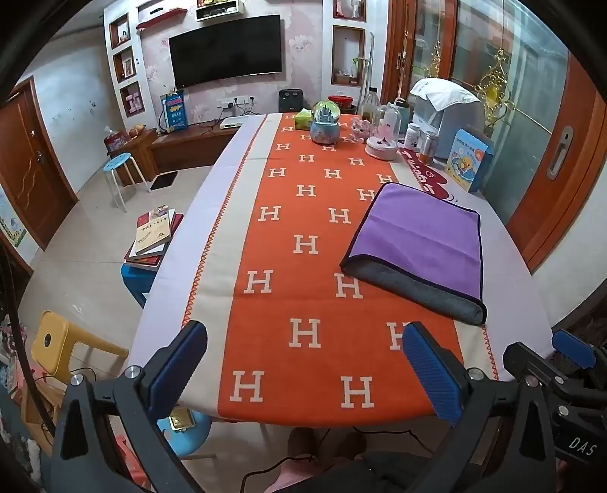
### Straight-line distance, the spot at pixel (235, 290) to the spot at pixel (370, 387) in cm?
Approximately 26.4 centimeters.

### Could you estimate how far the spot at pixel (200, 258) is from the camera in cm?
I'd estimate 42.4 centimeters.

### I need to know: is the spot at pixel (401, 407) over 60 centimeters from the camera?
no

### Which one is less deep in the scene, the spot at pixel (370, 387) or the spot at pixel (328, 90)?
The spot at pixel (370, 387) is nearer the lens.

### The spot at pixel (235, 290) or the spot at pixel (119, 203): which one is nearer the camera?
Pretty sure it's the spot at pixel (235, 290).

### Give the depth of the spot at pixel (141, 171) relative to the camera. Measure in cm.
195.1 centimeters or so.

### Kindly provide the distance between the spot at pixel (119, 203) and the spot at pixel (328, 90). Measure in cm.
Around 237.8 centimeters.

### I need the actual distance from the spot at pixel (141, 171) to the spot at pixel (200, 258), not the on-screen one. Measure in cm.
Approximately 234.7 centimeters.

